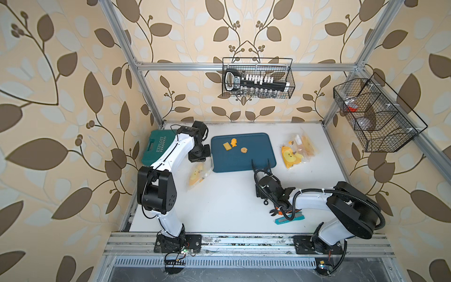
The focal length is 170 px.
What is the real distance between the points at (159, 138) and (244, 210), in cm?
66.6
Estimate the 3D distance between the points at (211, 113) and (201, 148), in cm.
51.3
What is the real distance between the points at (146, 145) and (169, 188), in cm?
70.2
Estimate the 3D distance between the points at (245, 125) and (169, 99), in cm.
53.6
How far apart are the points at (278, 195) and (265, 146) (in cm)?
42.9
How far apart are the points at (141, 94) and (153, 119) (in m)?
0.204
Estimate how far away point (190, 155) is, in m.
0.795
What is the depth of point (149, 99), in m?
1.092
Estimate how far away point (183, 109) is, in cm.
119.0
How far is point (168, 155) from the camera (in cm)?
53.1
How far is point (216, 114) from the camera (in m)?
1.223
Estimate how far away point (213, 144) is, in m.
1.099
